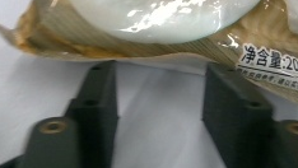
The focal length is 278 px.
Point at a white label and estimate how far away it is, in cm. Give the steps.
Location: (281, 68)
Edges: (276, 85), (284, 53)
Apparent size = sqrt((284 - 276)^2 + (85 - 53)^2) = 33 px
Real size ≈ 1.3 cm
Distance = focal length * real size / apparent size = 278 * 1.3 / 33 = 11.0 cm
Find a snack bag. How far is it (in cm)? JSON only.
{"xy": [178, 9], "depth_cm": 10.9}
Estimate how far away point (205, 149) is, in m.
0.120
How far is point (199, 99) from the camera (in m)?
0.129
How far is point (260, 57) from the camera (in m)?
0.105
